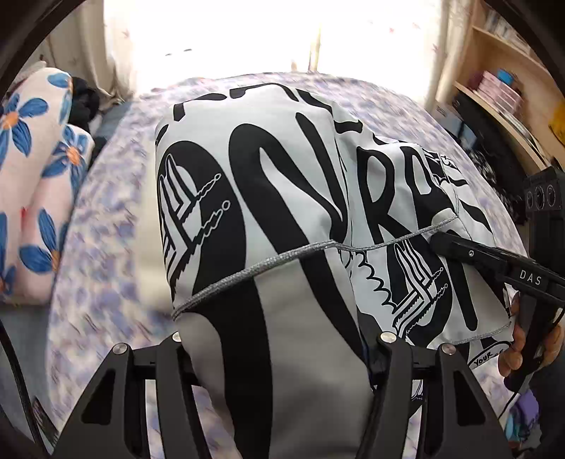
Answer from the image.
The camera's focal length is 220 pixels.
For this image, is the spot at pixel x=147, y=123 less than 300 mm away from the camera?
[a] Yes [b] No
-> b
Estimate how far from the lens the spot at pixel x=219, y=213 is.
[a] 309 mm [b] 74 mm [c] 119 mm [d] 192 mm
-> b
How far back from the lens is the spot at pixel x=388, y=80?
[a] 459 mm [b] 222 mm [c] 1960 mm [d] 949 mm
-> d
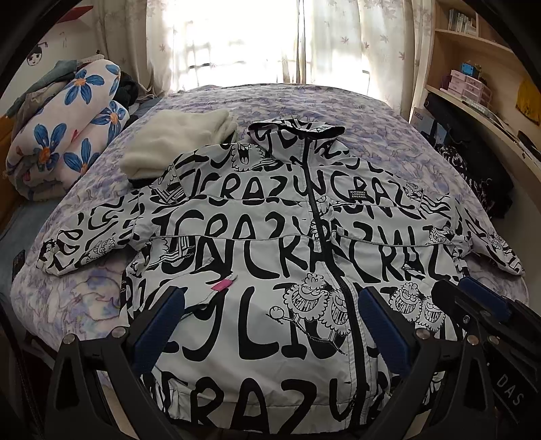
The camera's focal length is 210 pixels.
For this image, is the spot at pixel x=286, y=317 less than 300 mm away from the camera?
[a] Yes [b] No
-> a
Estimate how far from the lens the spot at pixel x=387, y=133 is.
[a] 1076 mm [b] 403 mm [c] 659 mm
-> c
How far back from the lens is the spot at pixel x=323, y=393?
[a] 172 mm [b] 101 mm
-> a
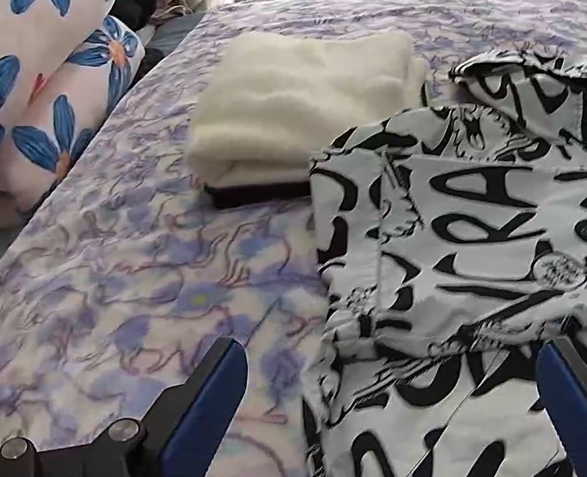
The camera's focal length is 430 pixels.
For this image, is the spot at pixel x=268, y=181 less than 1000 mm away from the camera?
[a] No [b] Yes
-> b
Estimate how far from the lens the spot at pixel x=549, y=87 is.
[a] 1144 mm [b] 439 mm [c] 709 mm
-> b
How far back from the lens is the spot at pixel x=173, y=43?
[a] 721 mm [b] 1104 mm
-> b
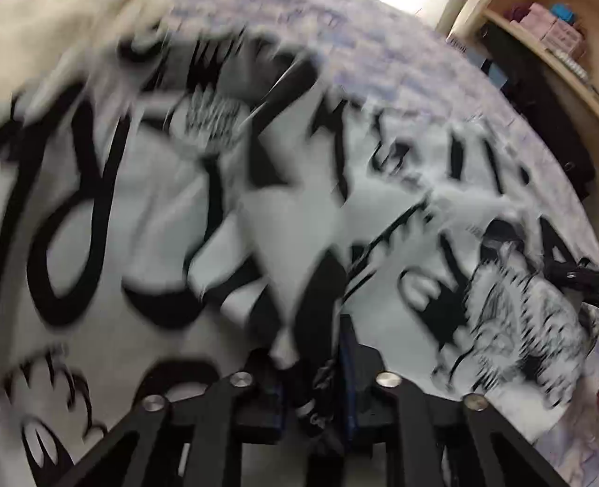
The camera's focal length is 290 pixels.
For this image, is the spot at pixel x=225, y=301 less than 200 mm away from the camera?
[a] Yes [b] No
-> a
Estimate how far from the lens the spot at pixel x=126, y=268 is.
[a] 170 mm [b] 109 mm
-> b
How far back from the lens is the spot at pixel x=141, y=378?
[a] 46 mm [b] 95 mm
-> b
